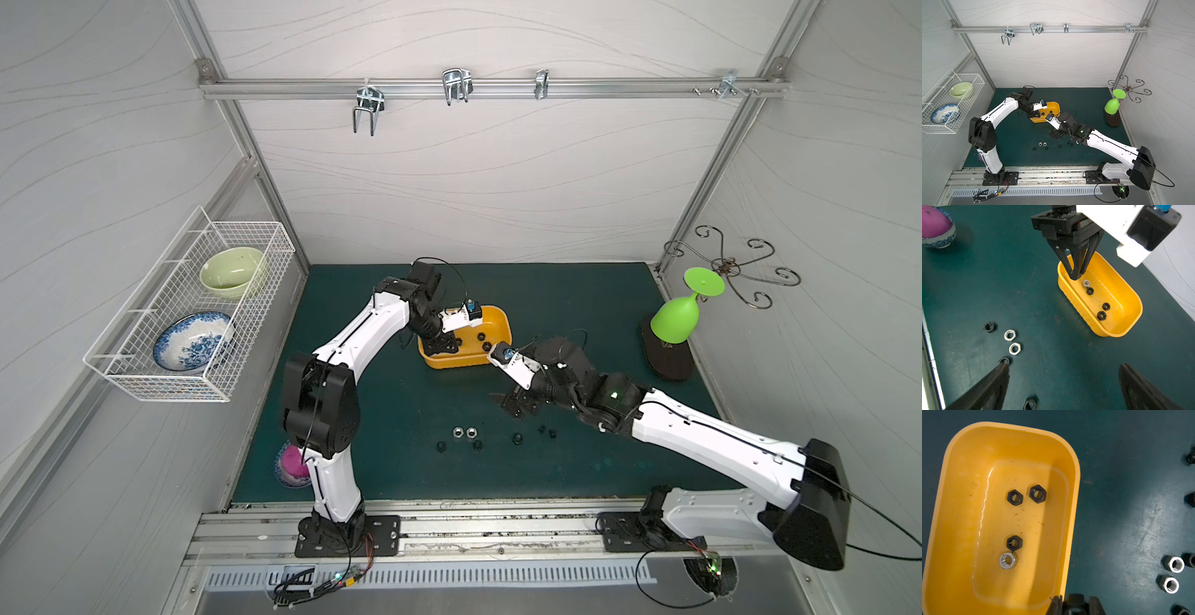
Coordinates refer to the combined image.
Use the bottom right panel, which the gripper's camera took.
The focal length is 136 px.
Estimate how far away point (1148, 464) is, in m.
0.23
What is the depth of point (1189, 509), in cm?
23.0
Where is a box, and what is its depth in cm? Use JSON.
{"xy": [953, 515], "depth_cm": 17.8}
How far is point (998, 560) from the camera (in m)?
0.22
